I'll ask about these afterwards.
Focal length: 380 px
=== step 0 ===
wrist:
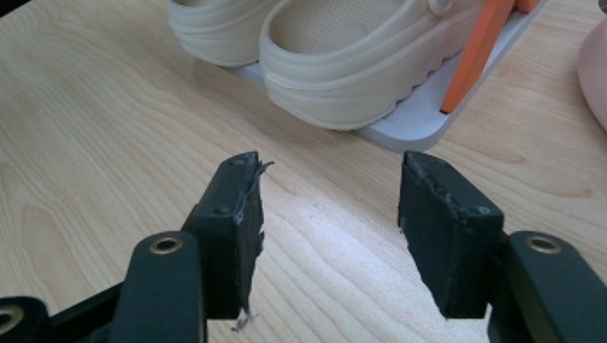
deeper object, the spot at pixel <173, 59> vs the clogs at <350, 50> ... The spot at pixel <173, 59>
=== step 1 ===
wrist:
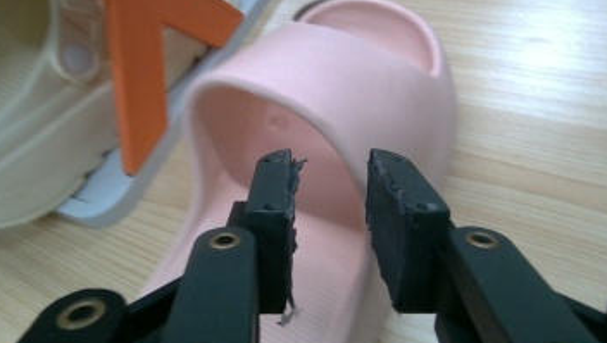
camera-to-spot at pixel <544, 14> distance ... 23.3 cm
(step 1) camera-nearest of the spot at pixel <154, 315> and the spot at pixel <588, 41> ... The spot at pixel <154, 315>
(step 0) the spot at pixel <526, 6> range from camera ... 24.1 cm
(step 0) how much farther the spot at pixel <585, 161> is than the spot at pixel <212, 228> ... 12.7 cm
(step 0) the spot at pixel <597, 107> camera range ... 20.2 cm
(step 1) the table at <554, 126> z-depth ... 18.9 cm
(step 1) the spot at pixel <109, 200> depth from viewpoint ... 20.2 cm
